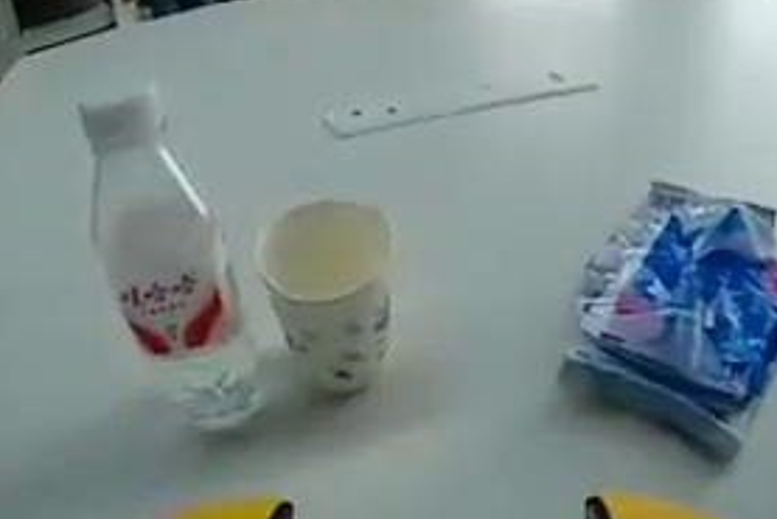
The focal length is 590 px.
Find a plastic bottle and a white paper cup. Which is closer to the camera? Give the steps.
Plastic bottle: at (158, 242), depth ≈ 20.8 cm
White paper cup: at (326, 251), depth ≈ 29.8 cm
Compare the depths: 20.8 < 29.8
Closer: plastic bottle
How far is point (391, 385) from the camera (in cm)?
30.3
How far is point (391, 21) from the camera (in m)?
0.808
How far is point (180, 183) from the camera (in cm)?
21.4
